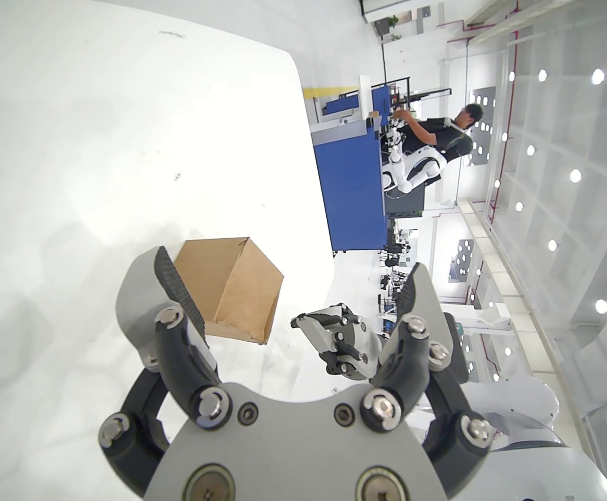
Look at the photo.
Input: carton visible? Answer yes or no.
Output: Yes.
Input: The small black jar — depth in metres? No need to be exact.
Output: There isn't a small black jar in this view.
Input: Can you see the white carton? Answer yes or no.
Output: No.
